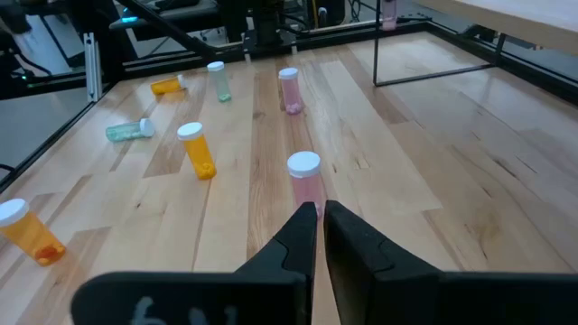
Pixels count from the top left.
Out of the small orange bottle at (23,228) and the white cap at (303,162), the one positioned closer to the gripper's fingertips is the white cap.
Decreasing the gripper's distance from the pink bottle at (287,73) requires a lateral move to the left.
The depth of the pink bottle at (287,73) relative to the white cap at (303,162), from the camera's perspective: farther.
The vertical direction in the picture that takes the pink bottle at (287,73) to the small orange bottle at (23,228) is down.
